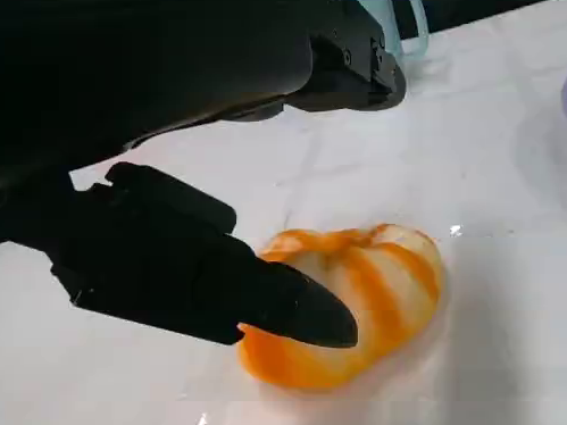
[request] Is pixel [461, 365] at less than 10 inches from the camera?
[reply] yes
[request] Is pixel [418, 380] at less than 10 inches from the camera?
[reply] yes
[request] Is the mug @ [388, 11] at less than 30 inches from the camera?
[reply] yes
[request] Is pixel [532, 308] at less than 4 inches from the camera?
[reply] no
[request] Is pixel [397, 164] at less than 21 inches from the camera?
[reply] yes
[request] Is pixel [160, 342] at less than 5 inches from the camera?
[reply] no
